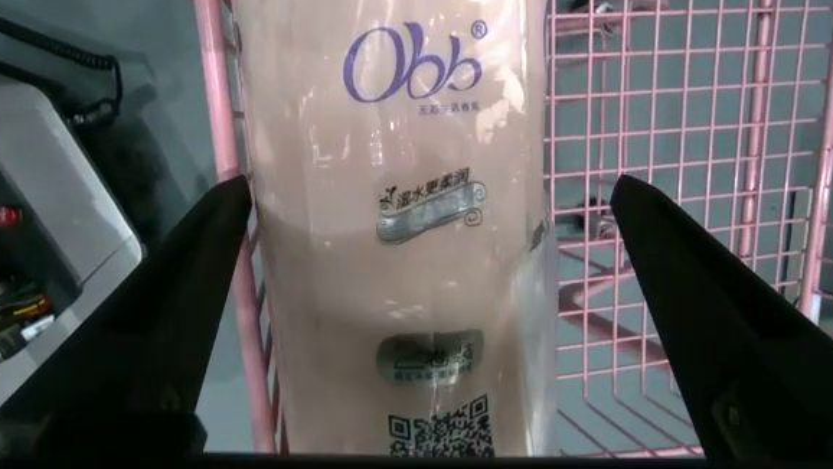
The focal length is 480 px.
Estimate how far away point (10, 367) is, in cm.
60.6
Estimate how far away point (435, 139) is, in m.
0.116
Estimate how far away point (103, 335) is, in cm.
7.4
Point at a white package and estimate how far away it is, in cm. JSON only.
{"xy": [391, 59], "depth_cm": 11.2}
